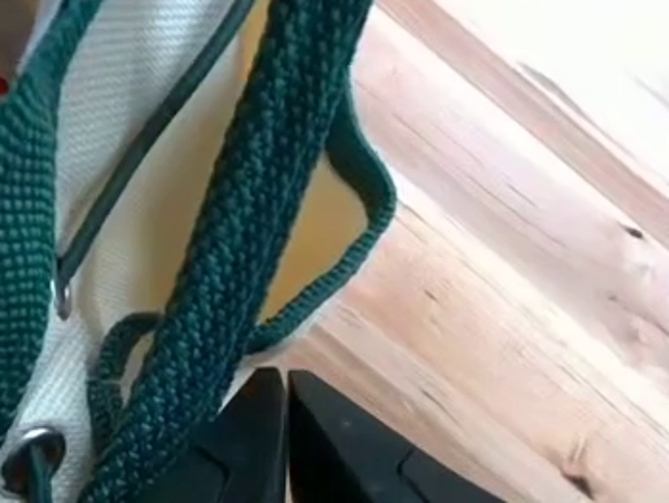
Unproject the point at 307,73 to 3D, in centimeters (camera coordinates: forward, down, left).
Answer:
(9.6, -2.7, 0.4)

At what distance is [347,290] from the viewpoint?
20.5 cm

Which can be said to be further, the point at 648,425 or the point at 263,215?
the point at 648,425

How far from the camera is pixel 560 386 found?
0.22m

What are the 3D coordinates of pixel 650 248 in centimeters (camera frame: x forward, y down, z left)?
(23.8, 0.0, -10.9)

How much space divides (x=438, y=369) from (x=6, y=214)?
14.8 centimetres

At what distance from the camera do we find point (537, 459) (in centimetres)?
21.1

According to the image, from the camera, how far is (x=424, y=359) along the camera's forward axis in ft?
0.68

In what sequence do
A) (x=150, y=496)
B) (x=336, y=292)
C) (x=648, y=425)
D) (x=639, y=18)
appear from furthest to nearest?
(x=639, y=18) → (x=648, y=425) → (x=336, y=292) → (x=150, y=496)

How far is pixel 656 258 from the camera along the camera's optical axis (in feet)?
0.78

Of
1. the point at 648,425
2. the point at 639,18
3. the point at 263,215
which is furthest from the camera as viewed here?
the point at 639,18

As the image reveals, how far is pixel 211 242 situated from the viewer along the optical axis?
0.09 meters

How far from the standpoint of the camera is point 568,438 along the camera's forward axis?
0.706 ft

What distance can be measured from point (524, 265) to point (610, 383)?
0.05 m

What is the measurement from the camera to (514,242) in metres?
0.23

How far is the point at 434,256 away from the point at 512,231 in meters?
0.03

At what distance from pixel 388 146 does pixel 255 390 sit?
141 mm

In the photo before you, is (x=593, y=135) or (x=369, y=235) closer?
(x=369, y=235)

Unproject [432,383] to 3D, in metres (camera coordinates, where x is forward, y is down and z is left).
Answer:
(0.207, 0.043, -0.031)

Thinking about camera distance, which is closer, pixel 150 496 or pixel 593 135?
pixel 150 496

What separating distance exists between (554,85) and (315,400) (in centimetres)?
18.9

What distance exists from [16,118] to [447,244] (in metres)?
0.15

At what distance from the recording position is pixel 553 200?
0.23m
